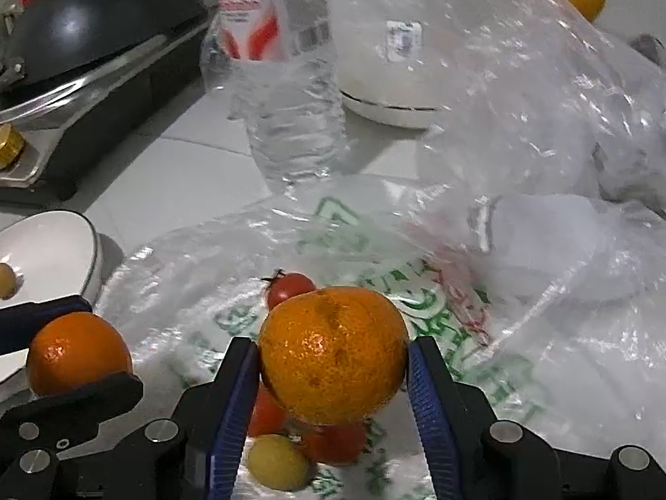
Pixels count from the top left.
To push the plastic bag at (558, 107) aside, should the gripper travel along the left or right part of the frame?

Right

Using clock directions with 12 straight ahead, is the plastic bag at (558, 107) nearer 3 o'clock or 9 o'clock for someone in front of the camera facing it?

9 o'clock

